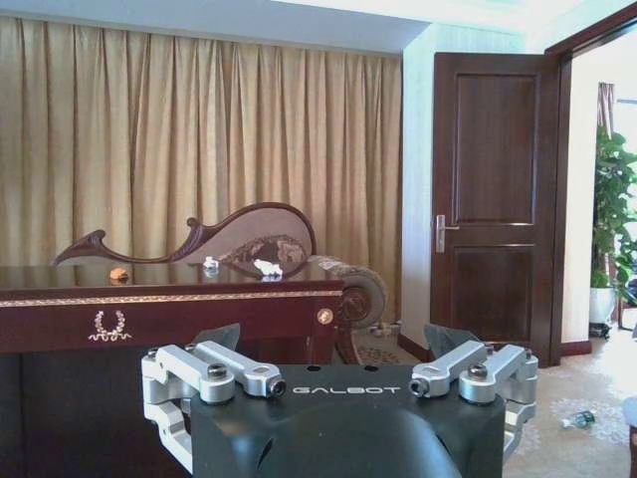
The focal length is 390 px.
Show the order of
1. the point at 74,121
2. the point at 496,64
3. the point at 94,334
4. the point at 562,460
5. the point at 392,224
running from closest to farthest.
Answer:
the point at 94,334 < the point at 562,460 < the point at 496,64 < the point at 74,121 < the point at 392,224

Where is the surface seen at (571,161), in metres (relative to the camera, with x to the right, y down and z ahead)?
(1.757, -0.542, 2.641)

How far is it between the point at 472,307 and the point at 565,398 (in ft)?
2.262

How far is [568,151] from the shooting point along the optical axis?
2498 millimetres

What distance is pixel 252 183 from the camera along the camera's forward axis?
311.9 centimetres

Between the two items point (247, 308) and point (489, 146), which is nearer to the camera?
point (247, 308)

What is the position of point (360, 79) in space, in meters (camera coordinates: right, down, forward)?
(0.393, -1.380, 3.307)

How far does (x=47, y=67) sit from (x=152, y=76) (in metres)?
0.700

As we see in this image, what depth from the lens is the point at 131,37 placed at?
285.9 centimetres

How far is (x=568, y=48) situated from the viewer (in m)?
2.383

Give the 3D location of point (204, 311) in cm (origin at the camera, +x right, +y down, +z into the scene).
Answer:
(-27.8, 17.7, 98.2)

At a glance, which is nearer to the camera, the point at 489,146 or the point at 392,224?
the point at 489,146

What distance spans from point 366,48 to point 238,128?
46.46 inches

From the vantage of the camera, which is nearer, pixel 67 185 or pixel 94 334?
pixel 94 334

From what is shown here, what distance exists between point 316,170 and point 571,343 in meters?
2.304

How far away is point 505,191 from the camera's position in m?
2.475

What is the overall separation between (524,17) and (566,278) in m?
1.846

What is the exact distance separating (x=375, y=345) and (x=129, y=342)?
232.6 cm

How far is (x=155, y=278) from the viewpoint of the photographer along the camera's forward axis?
3.406 ft

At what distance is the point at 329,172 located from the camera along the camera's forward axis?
3.296 metres

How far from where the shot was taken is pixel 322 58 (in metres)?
3.222

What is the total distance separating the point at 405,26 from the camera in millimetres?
2594

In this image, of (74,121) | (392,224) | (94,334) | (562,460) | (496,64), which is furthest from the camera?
(392,224)
